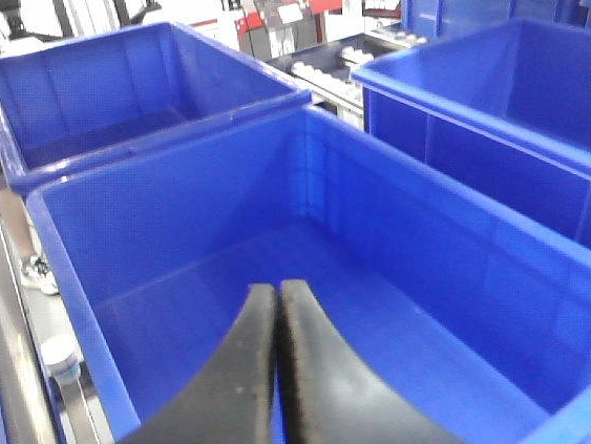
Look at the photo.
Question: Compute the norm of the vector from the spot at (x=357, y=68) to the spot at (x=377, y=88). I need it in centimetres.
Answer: 5.6 cm

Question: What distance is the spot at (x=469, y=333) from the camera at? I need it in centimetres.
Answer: 50.0 cm

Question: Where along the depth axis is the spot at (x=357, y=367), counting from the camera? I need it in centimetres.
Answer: 8.7 cm

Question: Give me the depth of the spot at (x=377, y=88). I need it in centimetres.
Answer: 65.0 cm

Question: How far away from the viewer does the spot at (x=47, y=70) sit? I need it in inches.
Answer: 34.1 in

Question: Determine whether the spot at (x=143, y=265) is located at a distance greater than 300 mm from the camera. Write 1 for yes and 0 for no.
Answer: 1

